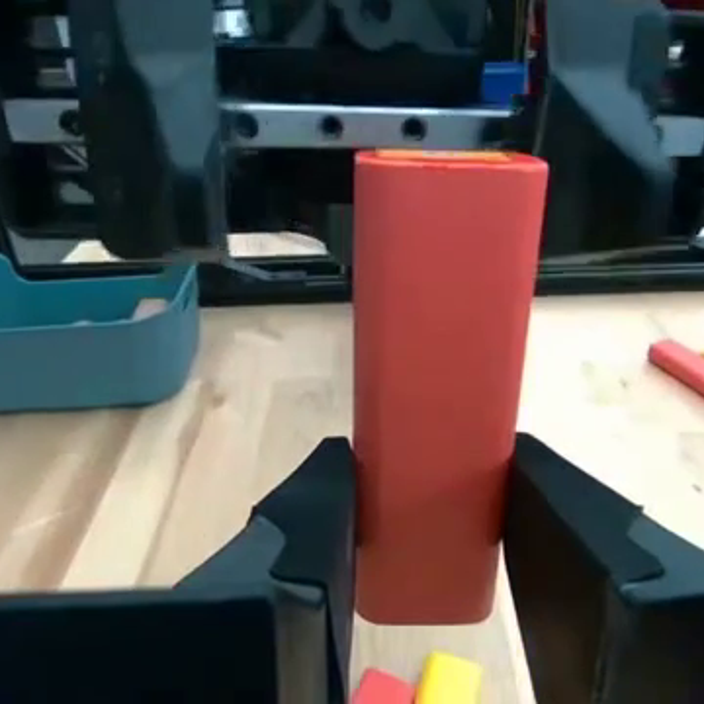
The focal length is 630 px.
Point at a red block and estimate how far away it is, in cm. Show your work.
Location: (448, 372)
Opposite edges: (354, 387), (521, 390)
Span in pixels = √((521 - 354)² + (390 - 387)²) = 167 px
True span ≈ 2.3 cm
Distance from the camera = focal length × true span / span in pixels = 630 × 2.3 / 167 = 8.7 cm
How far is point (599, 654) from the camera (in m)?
0.063
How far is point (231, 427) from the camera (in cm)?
45.3
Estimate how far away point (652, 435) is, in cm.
42.5
